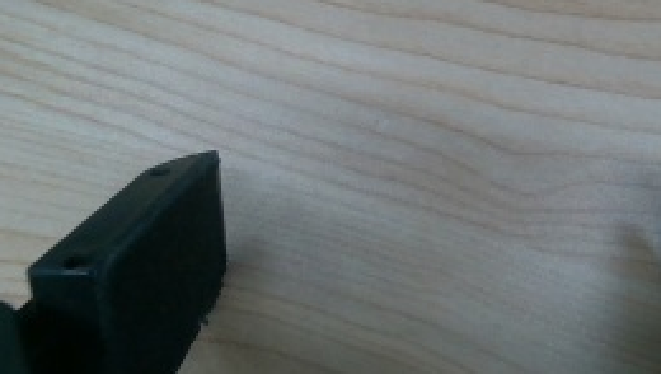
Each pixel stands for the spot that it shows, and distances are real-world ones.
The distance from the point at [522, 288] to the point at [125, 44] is 4 in.
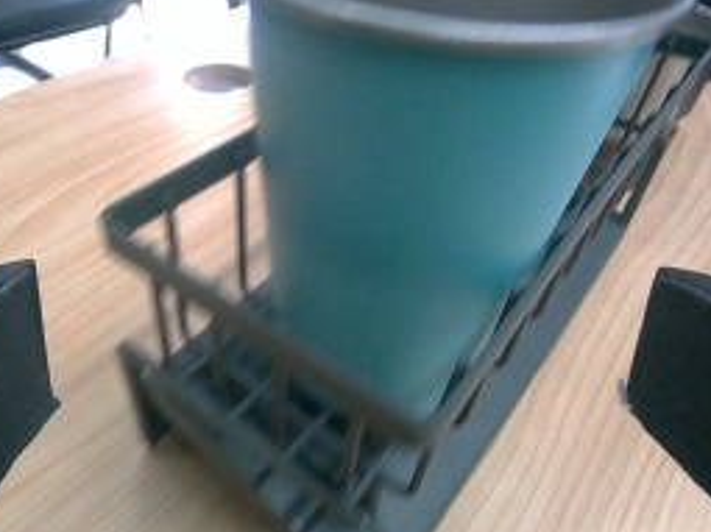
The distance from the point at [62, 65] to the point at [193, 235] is 67 in.
